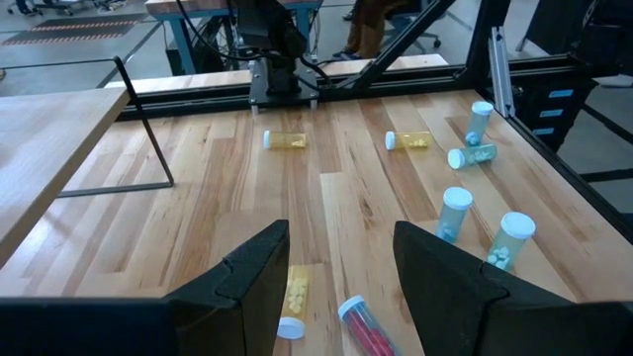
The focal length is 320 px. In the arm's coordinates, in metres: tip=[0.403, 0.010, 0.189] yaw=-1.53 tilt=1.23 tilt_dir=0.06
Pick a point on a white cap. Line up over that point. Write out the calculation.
White cap: pixel (517, 222)
Spot straight below the gripper: below the picture
Gap right in the picture ~ 0.158 m
Gap up in the picture ~ 0.124 m
Picture right, in the arm's axes = (cos(yaw), sin(yaw)) = (cos(-1.53), sin(-1.53)) = (0.041, -0.999)
Picture up, in the arm's axes = (-sin(yaw), cos(yaw)) = (0.999, 0.041)
Move = gap right * picture right + gap up * picture up = 0.158 * (0.041, -0.999) + 0.124 * (0.999, 0.041) = (0.130, -0.153) m
New position = tip + move = (0.403, 0.010) + (0.130, -0.153) = (0.533, -0.143) m
Length of the move = sqrt(0.130**2 + (-0.153)**2) = 0.201 m
Already lined up (within 0.02 m)? 0.201 >= 0.02, so no
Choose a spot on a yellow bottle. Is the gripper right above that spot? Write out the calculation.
Yellow bottle: pixel (278, 139)
Spot straight below the gripper: below the picture
Gap right in the picture ~ -0.084 m
Gap up in the picture ~ 0.345 m
Picture right, in the arm's axes = (cos(yaw), sin(yaw)) = (cos(-1.53), sin(-1.53)) = (0.041, -0.999)
Picture up, in the arm's axes = (-sin(yaw), cos(yaw)) = (0.999, 0.041)
Move = gap right * picture right + gap up * picture up = -0.084 * (0.041, -0.999) + 0.345 * (0.999, 0.041) = (0.341, 0.098) m
New position = tip + move = (0.403, 0.010) + (0.341, 0.098) = (0.744, 0.108) m
Length of the move = sqrt(0.341**2 + 0.098**2) = 0.355 m
Lined up (within 0.02 m)? 0.355 >= 0.02, so no
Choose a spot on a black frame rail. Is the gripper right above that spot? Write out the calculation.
Black frame rail: pixel (139, 187)
Spot straight below the gripper: below the picture
Gap right in the picture ~ -0.270 m
Gap up in the picture ~ 0.260 m
Picture right, in the arm's axes = (cos(yaw), sin(yaw)) = (cos(-1.53), sin(-1.53)) = (0.041, -0.999)
Picture up, in the arm's axes = (-sin(yaw), cos(yaw)) = (0.999, 0.041)
Move = gap right * picture right + gap up * picture up = -0.270 * (0.041, -0.999) + 0.260 * (0.999, 0.041) = (0.249, 0.280) m
New position = tip + move = (0.403, 0.010) + (0.249, 0.280) = (0.652, 0.290) m
Length of the move = sqrt(0.249**2 + 0.280**2) = 0.375 m
Lined up (within 0.02 m)? 0.375 >= 0.02, so no
